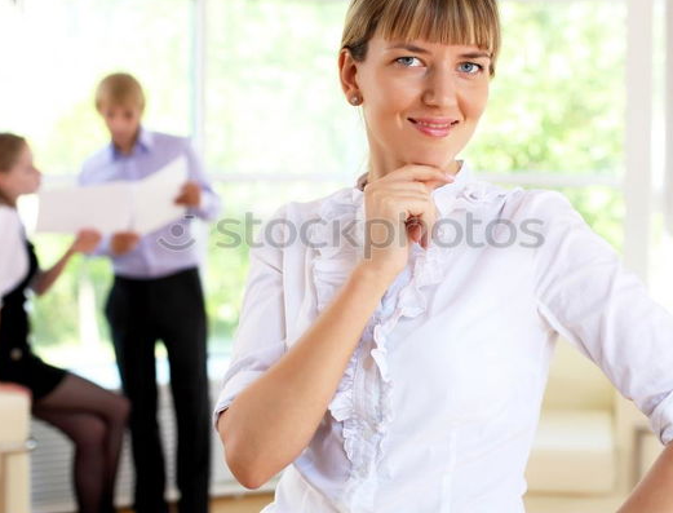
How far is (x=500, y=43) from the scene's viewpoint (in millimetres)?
1309

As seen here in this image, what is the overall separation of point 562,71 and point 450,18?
3681 millimetres

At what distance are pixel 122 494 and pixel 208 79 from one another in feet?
5.74

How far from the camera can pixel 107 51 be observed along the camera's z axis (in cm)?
479

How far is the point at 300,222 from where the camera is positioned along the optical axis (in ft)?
4.59

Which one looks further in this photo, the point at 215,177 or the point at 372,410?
the point at 215,177

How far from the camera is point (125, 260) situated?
13.6 ft

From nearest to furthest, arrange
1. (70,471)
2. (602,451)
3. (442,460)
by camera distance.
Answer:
(442,460) → (602,451) → (70,471)

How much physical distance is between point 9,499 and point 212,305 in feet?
5.04

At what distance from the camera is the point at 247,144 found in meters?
4.99

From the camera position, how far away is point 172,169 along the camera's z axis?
165 inches

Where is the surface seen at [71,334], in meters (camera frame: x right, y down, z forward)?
(-1.10, 0.32, 4.83)

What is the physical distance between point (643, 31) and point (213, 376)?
7.39 feet

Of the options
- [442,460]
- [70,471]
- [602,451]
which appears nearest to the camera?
[442,460]

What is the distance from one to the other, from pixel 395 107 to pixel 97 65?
146 inches

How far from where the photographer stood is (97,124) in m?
4.79

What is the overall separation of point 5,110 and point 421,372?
3.76 m

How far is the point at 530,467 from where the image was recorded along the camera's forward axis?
3.84 metres

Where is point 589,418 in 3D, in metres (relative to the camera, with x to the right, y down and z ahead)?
(0.92, 0.59, 4.21)

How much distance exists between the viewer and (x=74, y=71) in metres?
4.74

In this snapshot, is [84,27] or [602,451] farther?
[84,27]

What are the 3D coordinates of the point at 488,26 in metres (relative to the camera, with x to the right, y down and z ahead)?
(0.17, -0.25, 1.26)
